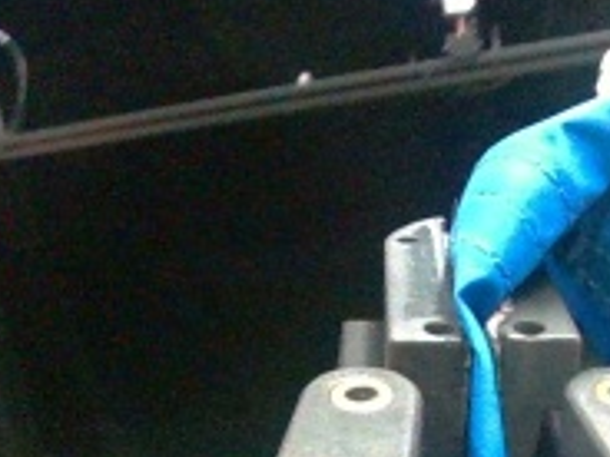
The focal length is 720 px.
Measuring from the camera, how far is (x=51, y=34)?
1324 mm

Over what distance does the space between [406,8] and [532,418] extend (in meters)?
1.047

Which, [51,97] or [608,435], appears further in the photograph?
[51,97]

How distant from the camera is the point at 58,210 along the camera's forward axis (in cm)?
143.0

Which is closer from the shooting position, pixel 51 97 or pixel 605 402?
pixel 605 402

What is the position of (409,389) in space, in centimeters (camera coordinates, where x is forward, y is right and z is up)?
(7.6, 1.1, -1.7)

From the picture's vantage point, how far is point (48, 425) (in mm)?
1583

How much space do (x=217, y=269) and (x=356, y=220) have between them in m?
0.292

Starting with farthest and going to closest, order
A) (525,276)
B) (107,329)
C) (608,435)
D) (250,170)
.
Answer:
(107,329) → (250,170) → (525,276) → (608,435)

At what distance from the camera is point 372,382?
0.257 ft

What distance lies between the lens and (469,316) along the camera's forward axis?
3.28 inches

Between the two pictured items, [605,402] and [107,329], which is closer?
[605,402]

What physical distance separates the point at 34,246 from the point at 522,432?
150.1 cm

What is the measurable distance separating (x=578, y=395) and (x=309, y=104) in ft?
3.162

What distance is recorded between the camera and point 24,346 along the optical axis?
154.3 centimetres

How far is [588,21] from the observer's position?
97.8 cm

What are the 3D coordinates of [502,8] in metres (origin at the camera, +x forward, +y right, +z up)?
(0.991, 0.277, 0.307)

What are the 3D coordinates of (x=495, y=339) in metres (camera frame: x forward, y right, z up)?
(0.082, 0.022, -0.013)

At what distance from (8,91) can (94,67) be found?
185 mm

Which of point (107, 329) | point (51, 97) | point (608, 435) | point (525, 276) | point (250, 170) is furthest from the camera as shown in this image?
point (107, 329)

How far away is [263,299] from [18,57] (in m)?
0.592

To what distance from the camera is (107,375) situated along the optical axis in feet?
4.882

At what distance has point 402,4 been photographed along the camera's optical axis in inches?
41.71
